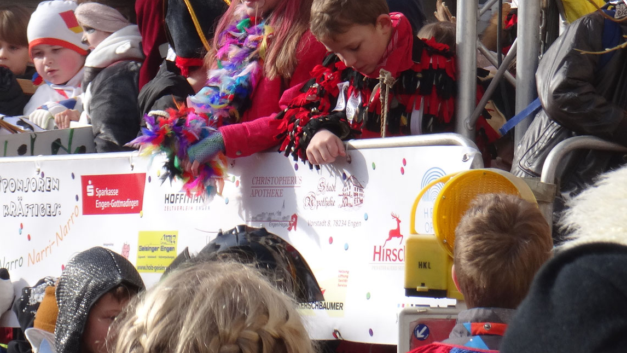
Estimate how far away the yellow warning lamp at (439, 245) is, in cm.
680.1
